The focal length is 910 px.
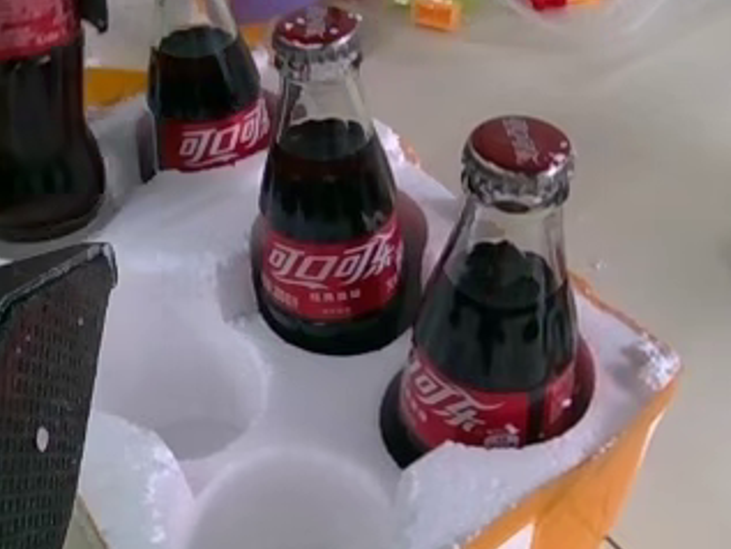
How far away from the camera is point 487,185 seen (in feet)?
0.756

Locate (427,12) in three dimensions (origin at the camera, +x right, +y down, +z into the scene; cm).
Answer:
(4.3, -18.2, 62.7)

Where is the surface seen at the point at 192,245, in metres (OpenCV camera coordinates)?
(-0.065, -0.011, 0.338)

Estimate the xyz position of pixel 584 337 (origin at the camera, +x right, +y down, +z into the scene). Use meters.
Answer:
(0.066, 0.019, 0.283)

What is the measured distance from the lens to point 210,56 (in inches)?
13.75

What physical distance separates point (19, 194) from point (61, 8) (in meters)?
0.071

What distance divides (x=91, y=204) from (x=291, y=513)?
5.78 inches

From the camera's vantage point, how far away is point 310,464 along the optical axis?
0.294 m

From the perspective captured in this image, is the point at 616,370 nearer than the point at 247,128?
Yes

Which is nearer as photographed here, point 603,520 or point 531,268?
point 531,268

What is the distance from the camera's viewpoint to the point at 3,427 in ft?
0.229

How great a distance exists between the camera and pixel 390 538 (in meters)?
0.246

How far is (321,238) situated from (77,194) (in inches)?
4.04

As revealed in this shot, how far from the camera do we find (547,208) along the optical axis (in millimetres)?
231

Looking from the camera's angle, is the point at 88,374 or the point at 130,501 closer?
the point at 88,374

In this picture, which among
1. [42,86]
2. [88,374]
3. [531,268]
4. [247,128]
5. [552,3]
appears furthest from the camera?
[552,3]

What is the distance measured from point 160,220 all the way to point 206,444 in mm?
93

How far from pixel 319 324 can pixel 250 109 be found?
0.104 m

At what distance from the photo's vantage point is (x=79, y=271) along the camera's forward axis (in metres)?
0.088

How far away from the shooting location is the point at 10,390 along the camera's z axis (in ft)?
0.234

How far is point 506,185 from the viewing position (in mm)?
227

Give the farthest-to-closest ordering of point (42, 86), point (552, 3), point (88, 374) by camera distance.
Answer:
point (552, 3), point (42, 86), point (88, 374)
